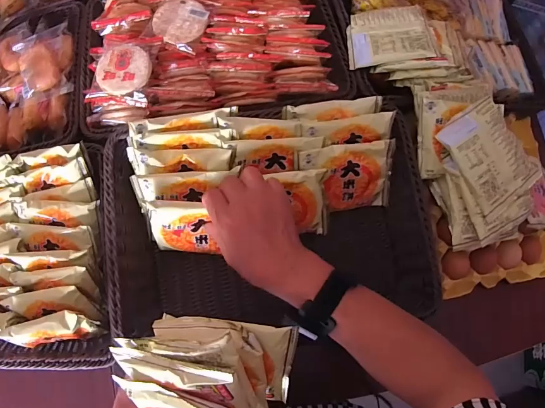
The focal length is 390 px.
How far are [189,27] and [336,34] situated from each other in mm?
217

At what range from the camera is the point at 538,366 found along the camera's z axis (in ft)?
3.857

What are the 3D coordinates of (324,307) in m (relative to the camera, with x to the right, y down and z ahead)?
(0.047, 0.092, 0.336)

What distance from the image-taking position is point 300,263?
355mm

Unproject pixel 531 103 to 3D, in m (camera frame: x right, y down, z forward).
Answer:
(0.473, -0.183, 0.573)

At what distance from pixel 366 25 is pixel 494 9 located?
1.072 ft

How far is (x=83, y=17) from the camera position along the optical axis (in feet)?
1.755

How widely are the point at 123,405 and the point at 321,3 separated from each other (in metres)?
0.613

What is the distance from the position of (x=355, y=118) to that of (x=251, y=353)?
11.61 inches

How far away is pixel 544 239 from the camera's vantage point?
1.746ft

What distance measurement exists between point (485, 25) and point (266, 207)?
0.578 m

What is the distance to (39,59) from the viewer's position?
455 mm

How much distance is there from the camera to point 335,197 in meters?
0.486

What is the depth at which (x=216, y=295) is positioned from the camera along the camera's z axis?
0.481m

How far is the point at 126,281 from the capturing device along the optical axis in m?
0.424

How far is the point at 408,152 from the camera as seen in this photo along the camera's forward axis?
1.572 ft

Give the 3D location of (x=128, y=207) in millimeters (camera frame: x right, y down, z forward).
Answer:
(-175, 4, 451)
